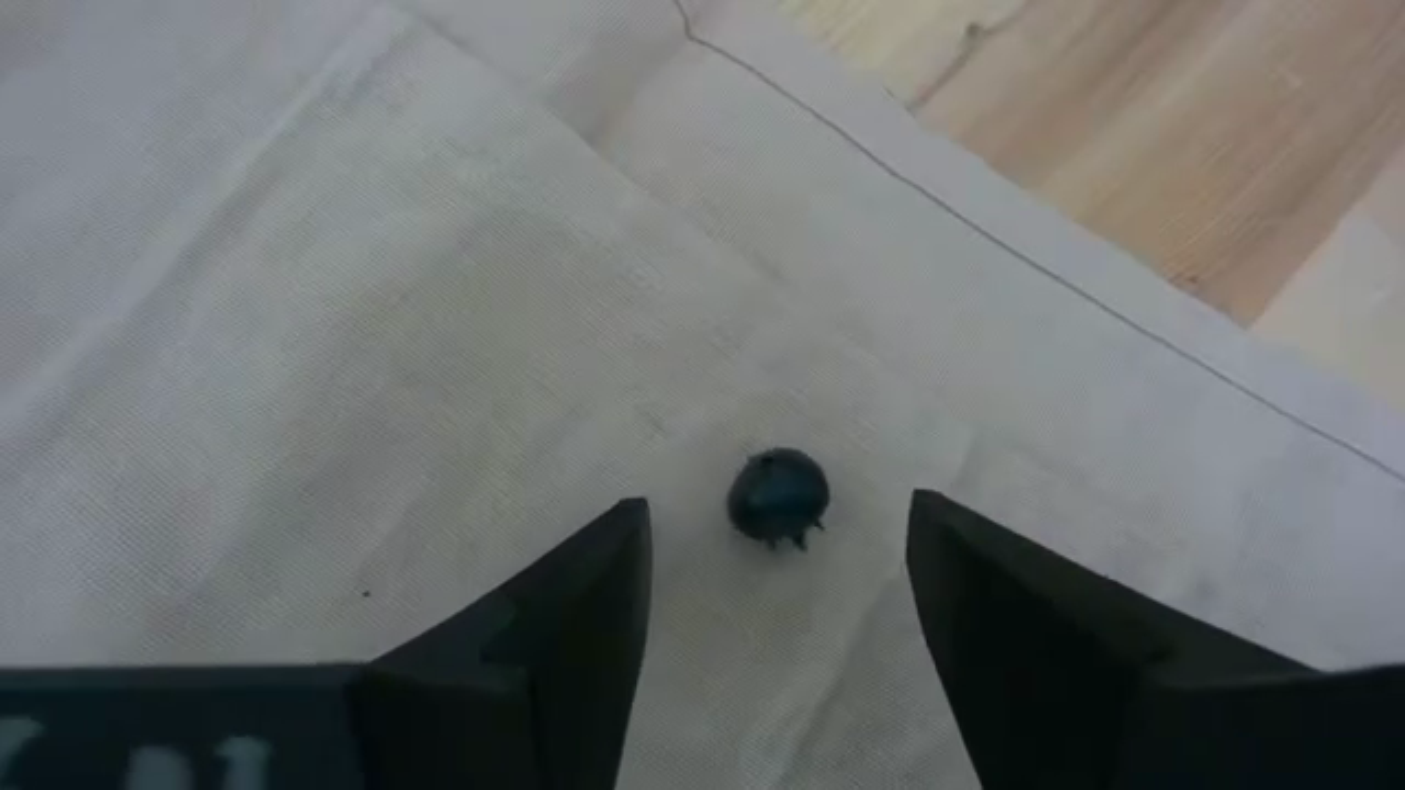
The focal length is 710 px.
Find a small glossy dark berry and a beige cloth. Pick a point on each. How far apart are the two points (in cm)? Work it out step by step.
Small glossy dark berry: pixel (778, 497), depth ≈ 11.0 cm
Beige cloth: pixel (462, 260), depth ≈ 11.1 cm
Difference across the image ≈ 6.1 cm
Depth difference = 11.1 - 11.0 = 0.1 cm
Total distance = √(difference across the image² + depth difference²) = √(6.1² + 0.1²) = 6.1 cm
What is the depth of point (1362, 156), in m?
0.147
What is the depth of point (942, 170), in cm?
13.3
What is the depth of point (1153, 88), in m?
0.143
